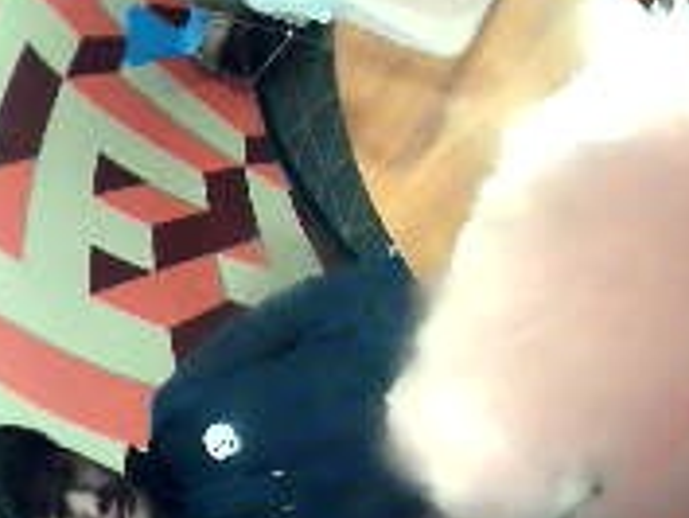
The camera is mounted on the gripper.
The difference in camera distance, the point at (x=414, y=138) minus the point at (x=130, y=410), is -52.5 centimeters.
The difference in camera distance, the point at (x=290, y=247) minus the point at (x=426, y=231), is 128.6 centimeters.
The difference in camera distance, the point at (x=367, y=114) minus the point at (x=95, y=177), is -81.3 centimeters.
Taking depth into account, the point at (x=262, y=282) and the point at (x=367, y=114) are 117.9 centimeters apart.
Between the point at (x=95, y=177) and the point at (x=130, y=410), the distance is 100.9 centimeters.
